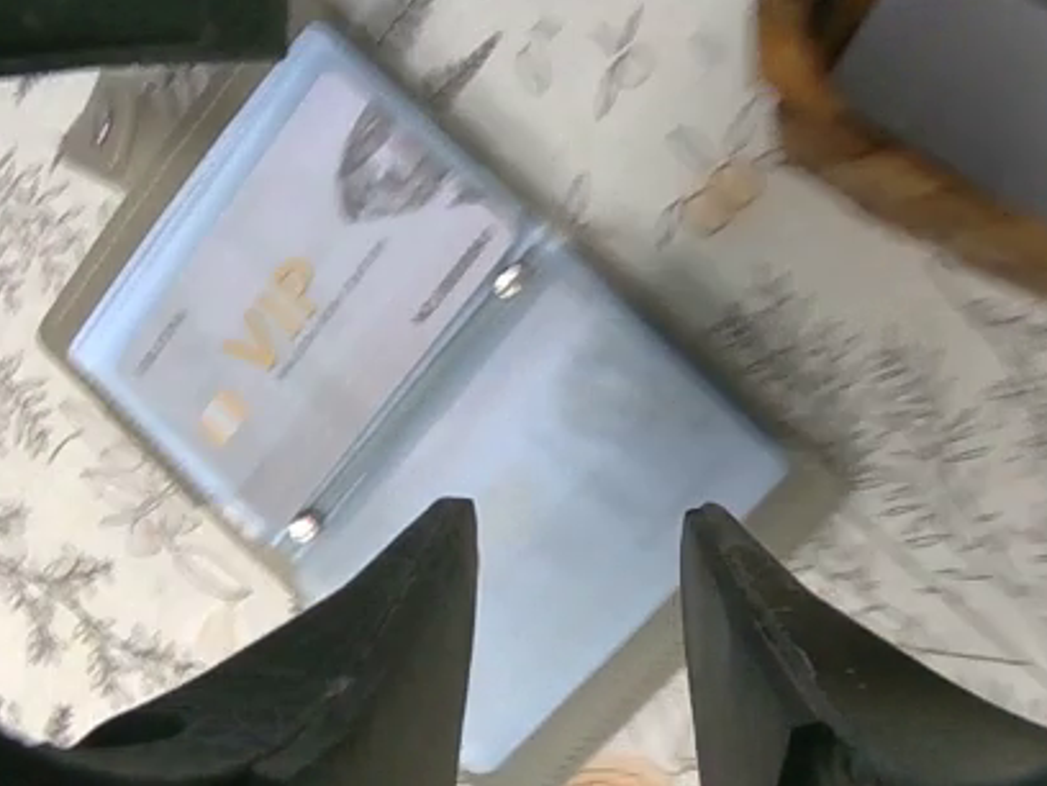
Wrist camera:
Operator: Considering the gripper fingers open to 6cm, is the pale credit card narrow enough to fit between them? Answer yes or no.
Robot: No.
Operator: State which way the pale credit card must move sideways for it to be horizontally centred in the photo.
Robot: right
